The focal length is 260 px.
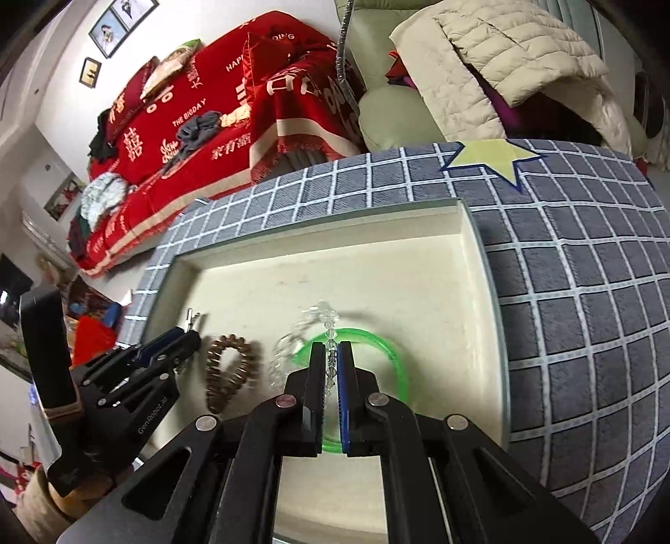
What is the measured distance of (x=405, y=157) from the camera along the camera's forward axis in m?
0.241

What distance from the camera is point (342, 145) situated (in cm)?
67.5

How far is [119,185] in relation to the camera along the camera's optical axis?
1.405 m

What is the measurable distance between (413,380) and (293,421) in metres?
0.089

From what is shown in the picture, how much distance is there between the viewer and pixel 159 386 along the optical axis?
12.7 cm

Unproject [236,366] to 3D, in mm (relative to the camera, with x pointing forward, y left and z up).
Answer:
(181, 69, -61)

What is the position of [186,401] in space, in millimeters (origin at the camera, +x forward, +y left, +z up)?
(182, 121, -99)

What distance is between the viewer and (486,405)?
0.105 metres

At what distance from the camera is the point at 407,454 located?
0.051m

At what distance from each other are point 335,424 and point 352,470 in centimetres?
3.2

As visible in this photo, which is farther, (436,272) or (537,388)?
(436,272)

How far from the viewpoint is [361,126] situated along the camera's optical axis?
50.2cm

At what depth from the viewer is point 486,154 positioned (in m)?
0.204

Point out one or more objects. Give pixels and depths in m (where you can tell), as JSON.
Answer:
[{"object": "clear bead bracelet", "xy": [322, 318]}, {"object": "green bangle", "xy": [393, 356]}, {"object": "tray", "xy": [326, 255], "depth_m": 0.208}, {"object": "grey checked tablecloth", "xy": [586, 293]}]

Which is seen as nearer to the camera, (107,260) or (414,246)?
(414,246)

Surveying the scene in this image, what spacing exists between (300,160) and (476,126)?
2.049 feet

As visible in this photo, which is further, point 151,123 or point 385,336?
point 151,123

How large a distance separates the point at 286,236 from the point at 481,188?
177 mm
